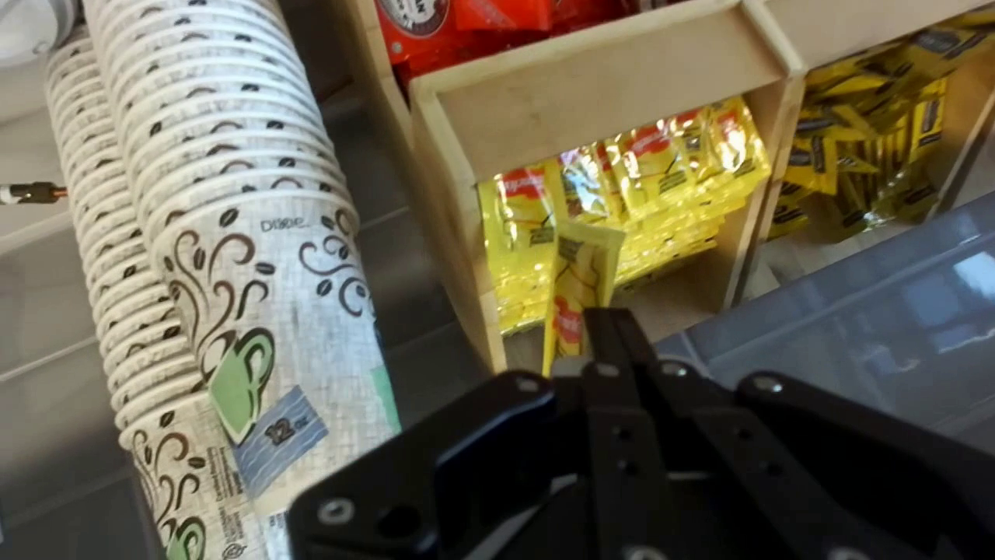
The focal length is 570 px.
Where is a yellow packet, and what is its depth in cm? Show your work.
Pixel: (813, 158)
Edges: (809, 189), (821, 137)
Span in the image = √((821 - 809)² + (189 - 137)²) = 53 px
Physical span ≈ 2.8 cm
Distance from the camera = focal length × physical span / span in the image = 570 × 2.8 / 53 = 30.1 cm
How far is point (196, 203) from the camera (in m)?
0.220
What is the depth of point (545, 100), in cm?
23.5
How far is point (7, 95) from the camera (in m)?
0.453
